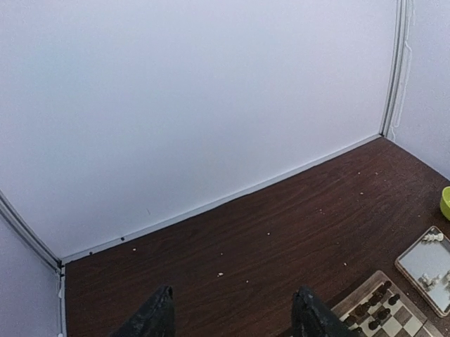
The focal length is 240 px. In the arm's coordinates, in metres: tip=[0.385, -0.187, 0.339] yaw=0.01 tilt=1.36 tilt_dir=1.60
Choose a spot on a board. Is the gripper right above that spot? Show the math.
Board: at (405, 321)
Where the gripper would land: below the image
Gap right in the image ≈ 0.262 m
Gap up in the image ≈ 0.033 m
Image right, in the arm's axes = (cos(yaw), sin(yaw)) = (cos(0.01), sin(0.01)) = (1.000, 0.010)
Image up, in the arm's axes = (-sin(yaw), cos(yaw)) = (-0.010, 1.000)
Move = gap right × image right + gap up × image up = 0.262 × (1.000, 0.010) + 0.033 × (-0.010, 1.000) = (0.262, 0.036) m
Target = tip + move = (0.385, -0.187) + (0.262, 0.036) = (0.647, -0.151) m
Distance to move = √(0.262² + 0.036²) = 0.264 m
Lined up (within 0.02 m)? 0.264 ≥ 0.02, so no
